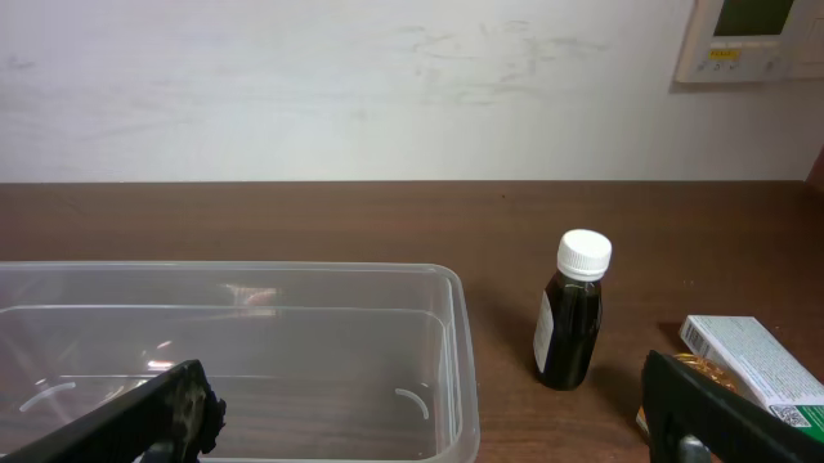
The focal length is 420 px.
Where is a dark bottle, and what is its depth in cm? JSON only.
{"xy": [571, 306], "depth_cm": 26.8}
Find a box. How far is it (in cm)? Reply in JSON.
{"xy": [730, 340], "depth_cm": 30.1}
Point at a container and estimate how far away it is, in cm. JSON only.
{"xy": [330, 342], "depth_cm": 29.3}
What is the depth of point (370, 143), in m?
0.616
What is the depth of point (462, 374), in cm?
19.6
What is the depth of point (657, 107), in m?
0.580
